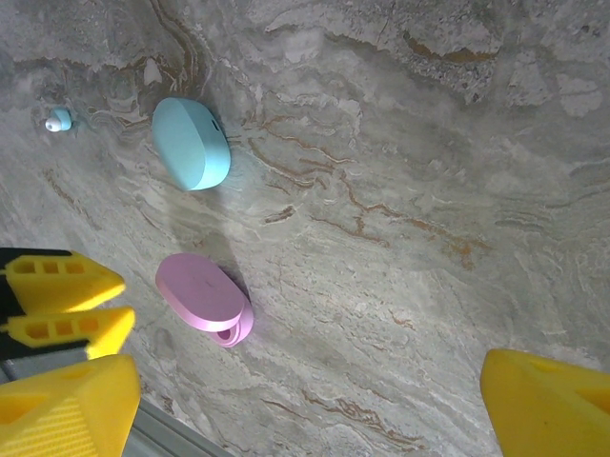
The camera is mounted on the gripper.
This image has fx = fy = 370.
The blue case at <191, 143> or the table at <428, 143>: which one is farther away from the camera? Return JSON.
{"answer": "blue case"}

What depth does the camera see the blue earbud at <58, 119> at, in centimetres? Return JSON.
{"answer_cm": 33.5}

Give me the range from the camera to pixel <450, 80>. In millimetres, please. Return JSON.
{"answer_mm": 154}

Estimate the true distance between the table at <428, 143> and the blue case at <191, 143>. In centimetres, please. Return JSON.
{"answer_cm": 13.3}

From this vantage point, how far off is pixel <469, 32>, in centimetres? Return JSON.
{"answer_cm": 14.7}

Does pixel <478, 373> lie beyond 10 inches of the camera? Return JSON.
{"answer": false}

